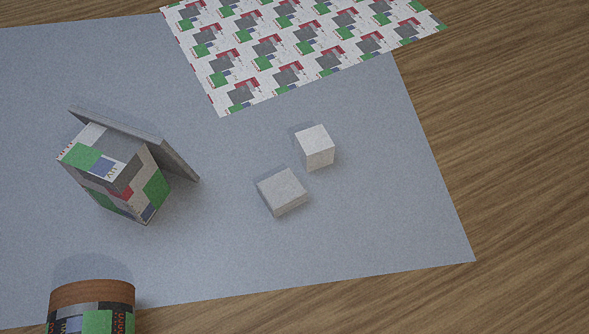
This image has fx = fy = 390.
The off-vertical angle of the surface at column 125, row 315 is 18°.
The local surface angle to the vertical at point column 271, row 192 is 90°.
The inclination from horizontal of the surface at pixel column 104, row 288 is 37°.
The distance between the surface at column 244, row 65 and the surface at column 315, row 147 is 15.7cm.
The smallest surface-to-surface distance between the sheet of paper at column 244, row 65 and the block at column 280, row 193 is 9.6cm.
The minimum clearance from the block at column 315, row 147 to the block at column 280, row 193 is 1.5cm.
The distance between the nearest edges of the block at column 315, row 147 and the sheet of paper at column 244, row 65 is 7.3cm.
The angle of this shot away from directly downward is 33°.
